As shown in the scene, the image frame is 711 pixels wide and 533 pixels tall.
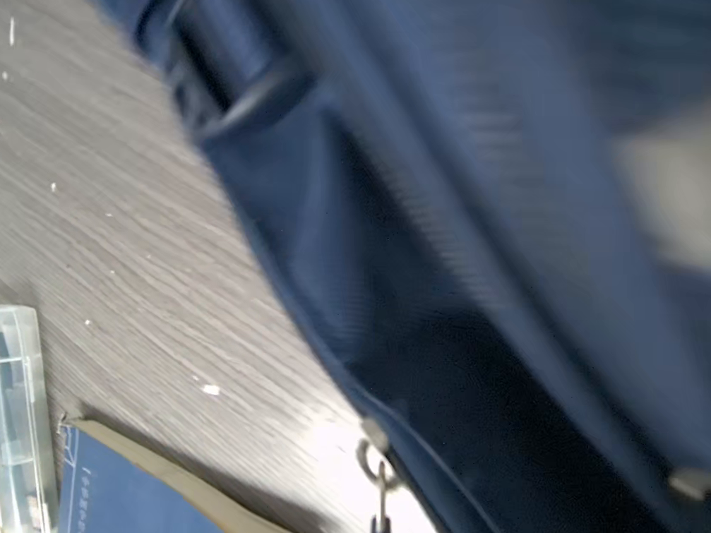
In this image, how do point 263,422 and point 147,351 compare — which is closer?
point 263,422

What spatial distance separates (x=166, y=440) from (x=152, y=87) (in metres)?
0.13

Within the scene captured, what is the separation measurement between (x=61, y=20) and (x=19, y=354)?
0.453 ft

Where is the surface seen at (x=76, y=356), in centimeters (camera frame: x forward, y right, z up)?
(22.1, -12.7, -3.9)

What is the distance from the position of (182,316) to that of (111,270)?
43 mm

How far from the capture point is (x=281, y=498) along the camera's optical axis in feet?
0.56

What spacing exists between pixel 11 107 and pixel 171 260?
115mm

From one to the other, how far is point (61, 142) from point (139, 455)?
0.13 m

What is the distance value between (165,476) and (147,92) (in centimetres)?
14.1

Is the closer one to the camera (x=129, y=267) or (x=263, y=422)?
(x=263, y=422)

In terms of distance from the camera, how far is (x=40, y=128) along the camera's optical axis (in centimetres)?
22.7

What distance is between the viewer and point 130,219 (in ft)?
0.67

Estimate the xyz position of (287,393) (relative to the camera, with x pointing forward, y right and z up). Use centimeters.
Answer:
(17.0, -2.4, -4.4)

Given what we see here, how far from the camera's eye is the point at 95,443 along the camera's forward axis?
203 mm

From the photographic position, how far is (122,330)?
207 mm

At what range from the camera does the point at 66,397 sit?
0.23m

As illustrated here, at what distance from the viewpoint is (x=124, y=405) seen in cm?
20.8

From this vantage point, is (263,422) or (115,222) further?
(115,222)

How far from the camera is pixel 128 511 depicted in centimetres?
19.2

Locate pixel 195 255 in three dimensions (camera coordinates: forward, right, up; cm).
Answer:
(18.7, -6.1, 0.3)

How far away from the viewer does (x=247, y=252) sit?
176 millimetres
